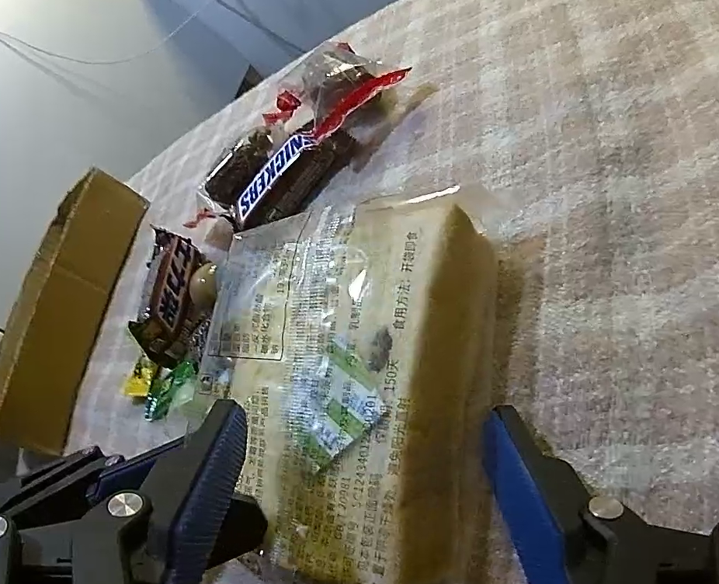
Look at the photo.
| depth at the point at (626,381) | 10.4 cm |
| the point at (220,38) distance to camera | 78.9 cm |
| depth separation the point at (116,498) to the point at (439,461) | 3.2 cm |
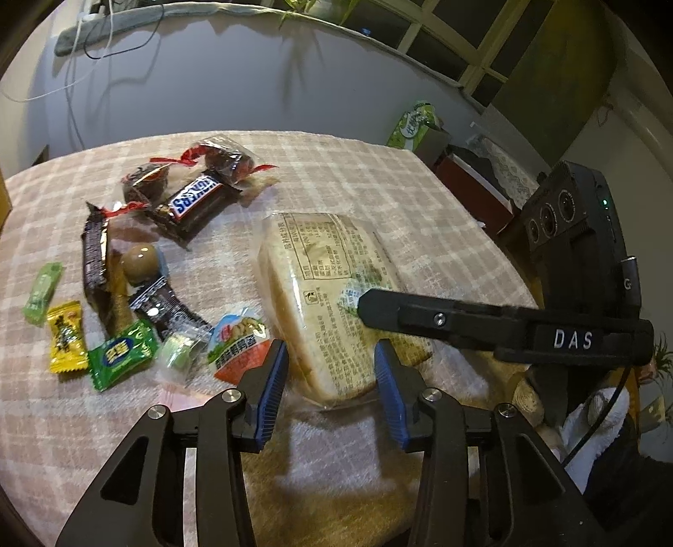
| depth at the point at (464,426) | 6.0 cm |
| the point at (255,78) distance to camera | 50.3 cm |
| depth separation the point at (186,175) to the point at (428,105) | 50.9 cm |
